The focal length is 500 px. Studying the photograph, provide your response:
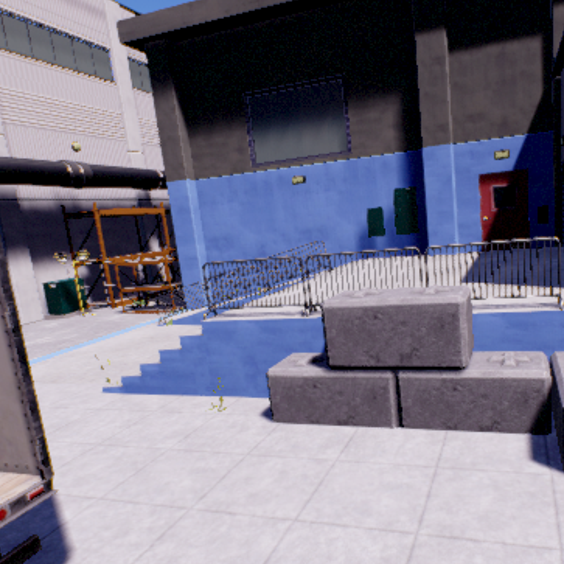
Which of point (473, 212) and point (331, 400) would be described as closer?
point (331, 400)

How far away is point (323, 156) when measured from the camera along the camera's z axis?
59.0 ft

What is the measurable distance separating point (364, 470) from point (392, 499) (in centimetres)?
73

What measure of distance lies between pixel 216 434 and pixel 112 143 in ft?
76.5

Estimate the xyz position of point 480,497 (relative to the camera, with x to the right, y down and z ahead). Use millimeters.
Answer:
(2047, 2225, 4749)

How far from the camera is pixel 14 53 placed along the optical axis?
2304 cm

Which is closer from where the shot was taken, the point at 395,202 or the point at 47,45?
the point at 395,202

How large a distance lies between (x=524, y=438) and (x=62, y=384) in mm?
9512

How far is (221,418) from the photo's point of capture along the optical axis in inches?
316

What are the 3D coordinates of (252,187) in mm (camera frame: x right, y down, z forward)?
(-979, -3525, 19410)

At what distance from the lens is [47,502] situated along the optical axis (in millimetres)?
6177

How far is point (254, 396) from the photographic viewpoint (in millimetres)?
8827

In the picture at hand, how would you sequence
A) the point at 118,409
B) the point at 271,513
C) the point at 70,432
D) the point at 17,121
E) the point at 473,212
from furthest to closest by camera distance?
the point at 17,121 > the point at 473,212 > the point at 118,409 > the point at 70,432 > the point at 271,513

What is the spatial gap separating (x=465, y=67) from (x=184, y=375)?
12688 mm

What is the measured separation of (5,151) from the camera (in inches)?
868

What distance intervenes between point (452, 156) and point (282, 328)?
1029cm

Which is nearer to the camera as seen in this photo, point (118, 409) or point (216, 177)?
point (118, 409)

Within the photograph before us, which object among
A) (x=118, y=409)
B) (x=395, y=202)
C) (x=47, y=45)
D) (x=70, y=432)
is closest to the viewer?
(x=70, y=432)

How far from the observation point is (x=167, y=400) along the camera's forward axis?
9354 mm

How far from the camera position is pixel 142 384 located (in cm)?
987

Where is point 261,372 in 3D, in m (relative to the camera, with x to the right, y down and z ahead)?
(-0.30, 1.58, 8.68)

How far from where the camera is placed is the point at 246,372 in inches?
347

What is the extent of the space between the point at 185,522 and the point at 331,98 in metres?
15.5
